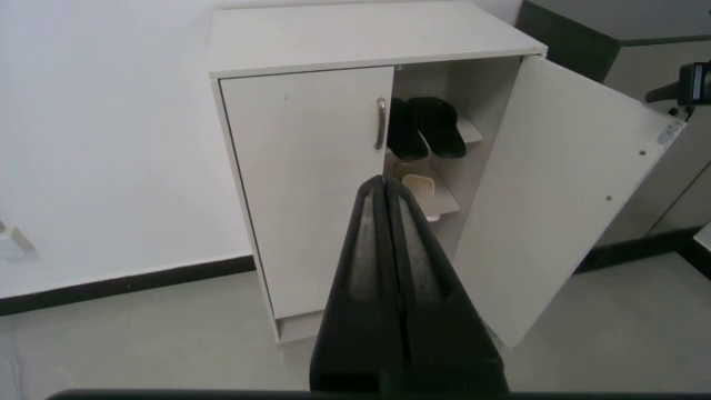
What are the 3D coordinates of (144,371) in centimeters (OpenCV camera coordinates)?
(-58.4, 46.4, 100.8)

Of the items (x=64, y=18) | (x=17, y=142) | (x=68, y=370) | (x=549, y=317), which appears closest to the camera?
(x=64, y=18)

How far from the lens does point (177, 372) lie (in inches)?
39.88

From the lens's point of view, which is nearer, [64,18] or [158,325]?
[64,18]

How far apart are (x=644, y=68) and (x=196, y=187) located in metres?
1.04

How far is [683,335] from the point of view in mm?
1238

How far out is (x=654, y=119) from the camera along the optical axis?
0.56 meters

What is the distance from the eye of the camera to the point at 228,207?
1.04m

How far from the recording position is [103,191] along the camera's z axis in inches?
35.61

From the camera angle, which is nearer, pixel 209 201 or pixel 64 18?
pixel 64 18

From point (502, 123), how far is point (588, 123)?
157 mm

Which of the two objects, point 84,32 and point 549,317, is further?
point 549,317

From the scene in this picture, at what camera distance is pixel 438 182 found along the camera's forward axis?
106.0 centimetres

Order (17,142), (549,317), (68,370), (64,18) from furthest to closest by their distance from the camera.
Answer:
(549,317), (68,370), (17,142), (64,18)

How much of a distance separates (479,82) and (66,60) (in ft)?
2.75

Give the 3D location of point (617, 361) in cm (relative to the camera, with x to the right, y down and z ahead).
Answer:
(84.4, 50.2, 115.8)

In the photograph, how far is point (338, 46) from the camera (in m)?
0.56

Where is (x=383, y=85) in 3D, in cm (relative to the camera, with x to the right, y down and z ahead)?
(4.6, -18.8, 56.8)

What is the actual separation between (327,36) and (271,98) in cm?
15.5

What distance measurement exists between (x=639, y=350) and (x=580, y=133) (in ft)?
3.19

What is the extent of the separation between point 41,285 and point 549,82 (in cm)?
139.7

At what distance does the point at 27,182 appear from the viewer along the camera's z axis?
2.746 feet

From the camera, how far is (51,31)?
2.161 ft
